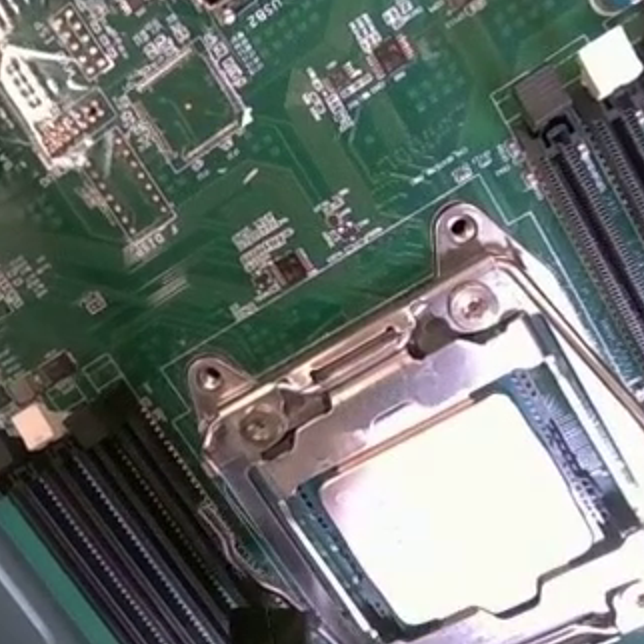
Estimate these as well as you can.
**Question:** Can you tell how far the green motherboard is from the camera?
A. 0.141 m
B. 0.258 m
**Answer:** A. 0.141 m

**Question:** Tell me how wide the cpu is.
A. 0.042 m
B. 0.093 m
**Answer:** A. 0.042 m

